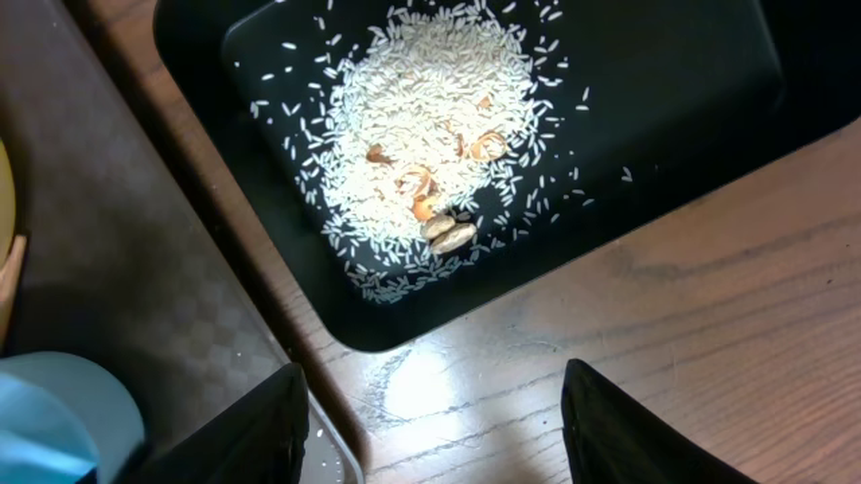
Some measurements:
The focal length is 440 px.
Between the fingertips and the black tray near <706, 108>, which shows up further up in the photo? The black tray near <706, 108>.
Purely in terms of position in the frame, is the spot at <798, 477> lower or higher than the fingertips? Lower.
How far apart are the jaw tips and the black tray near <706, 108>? 21.9 centimetres.
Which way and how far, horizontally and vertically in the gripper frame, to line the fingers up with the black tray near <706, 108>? 14.4 centimetres to the right / 4.0 centimetres up.
